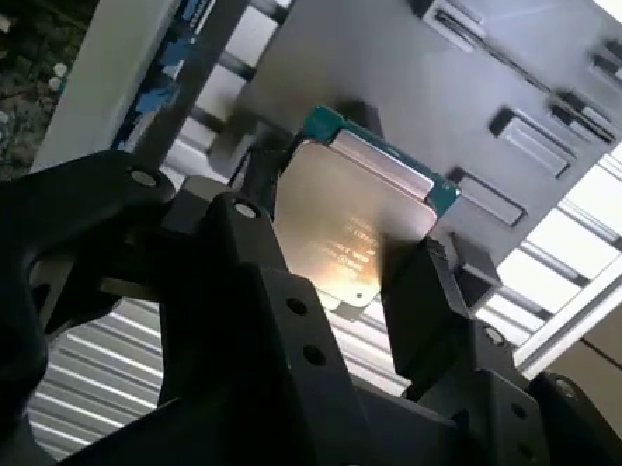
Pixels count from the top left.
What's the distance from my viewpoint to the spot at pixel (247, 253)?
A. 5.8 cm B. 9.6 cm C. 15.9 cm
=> B
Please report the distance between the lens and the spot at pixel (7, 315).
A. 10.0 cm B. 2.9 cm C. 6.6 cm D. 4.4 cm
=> C
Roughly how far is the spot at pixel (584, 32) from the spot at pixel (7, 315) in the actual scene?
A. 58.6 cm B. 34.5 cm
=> B
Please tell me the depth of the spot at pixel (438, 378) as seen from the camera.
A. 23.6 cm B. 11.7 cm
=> B
